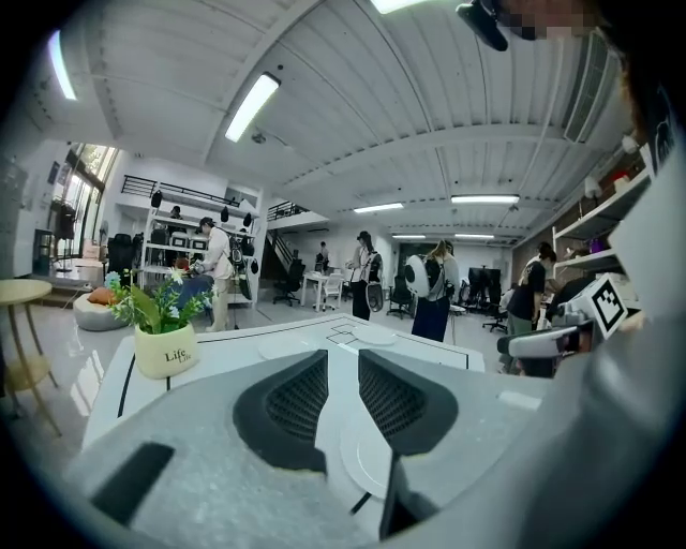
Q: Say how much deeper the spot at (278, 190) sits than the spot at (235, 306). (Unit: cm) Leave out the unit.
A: 71
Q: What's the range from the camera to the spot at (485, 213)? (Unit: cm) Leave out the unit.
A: 331
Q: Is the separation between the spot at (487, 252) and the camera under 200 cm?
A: no
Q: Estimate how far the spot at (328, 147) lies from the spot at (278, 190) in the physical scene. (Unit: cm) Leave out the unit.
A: 188
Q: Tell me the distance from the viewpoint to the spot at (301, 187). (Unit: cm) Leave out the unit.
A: 363
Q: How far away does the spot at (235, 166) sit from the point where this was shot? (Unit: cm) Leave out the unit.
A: 271
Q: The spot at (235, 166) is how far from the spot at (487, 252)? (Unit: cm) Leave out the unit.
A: 746
